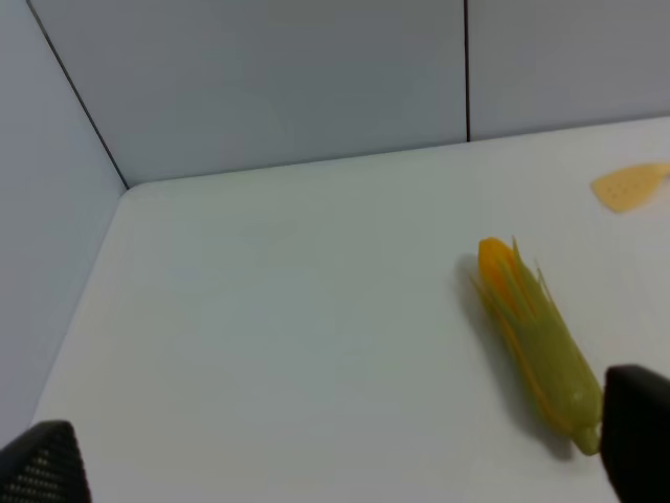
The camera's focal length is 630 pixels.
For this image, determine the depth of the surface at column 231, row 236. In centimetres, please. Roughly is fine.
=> approximately 69 centimetres
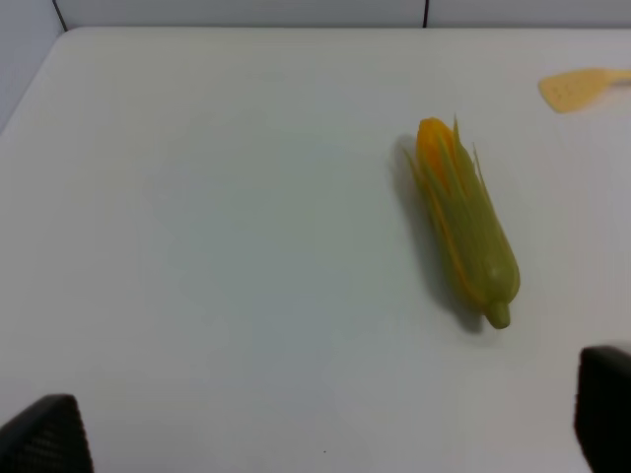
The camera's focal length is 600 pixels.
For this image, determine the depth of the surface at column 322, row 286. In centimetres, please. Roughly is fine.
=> approximately 47 centimetres
